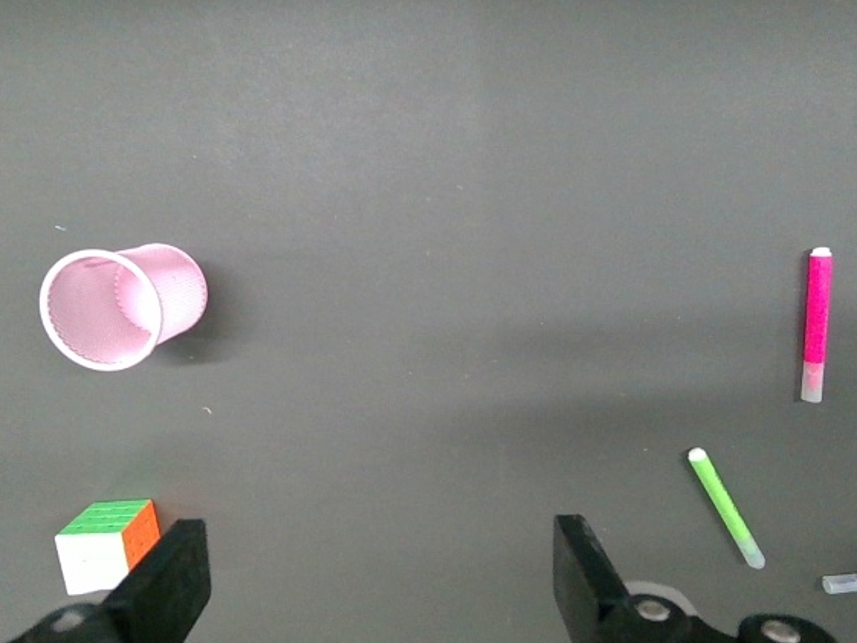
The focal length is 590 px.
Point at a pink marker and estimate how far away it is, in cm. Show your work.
Position in the image: (816, 323)
Endpoints: (812, 402), (821, 248)
Size in the image = sqrt((821 - 812)**2 + (402 - 248)**2) = 154 px
Physical size ~ 13.3 cm
Distance = focal length * physical size / size in the image = 590 * 13.3 / 154 = 51.0 cm
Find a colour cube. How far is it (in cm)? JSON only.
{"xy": [106, 542], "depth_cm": 51.1}
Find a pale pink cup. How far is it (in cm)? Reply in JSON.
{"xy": [118, 306], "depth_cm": 50.6}
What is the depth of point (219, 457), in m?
0.553
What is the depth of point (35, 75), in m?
0.488
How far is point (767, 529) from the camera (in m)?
0.543
